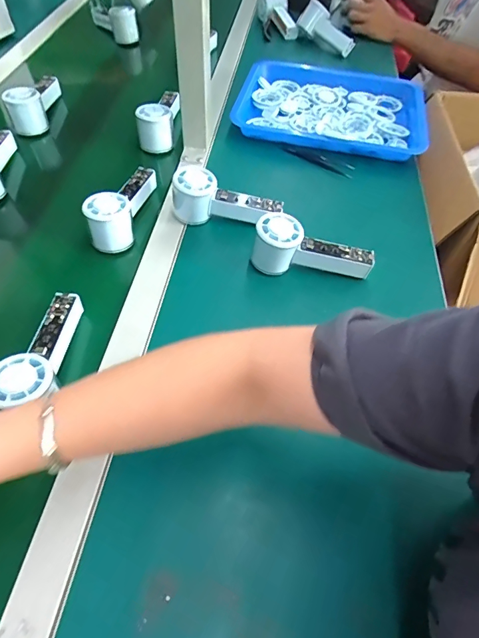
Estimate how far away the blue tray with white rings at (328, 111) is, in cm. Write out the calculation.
Edge pixels: (238, 95), (428, 126)
Physical size ≈ 34.9 cm
Size in the image = √((428 - 238)² + (126 - 95)²) = 193 px
Focal length ≈ 400 px
Depth = focal length × physical size / size in the image = 400 × 34.9 / 193 = 72.3 cm
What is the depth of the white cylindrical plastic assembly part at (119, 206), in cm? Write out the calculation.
Edge pixels: (153, 169), (96, 249)
Physical size ≈ 13.3 cm
Size in the image = √((153 - 96)² + (249 - 169)²) = 98 px
Depth = focal length × physical size / size in the image = 400 × 13.3 / 98 = 54.3 cm
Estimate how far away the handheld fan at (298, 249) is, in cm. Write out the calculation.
Edge pixels: (251, 252), (374, 256)
Physical size ≈ 15.6 cm
Size in the image = √((374 - 251)² + (256 - 252)²) = 123 px
Depth = focal length × physical size / size in the image = 400 × 15.6 / 123 = 50.7 cm
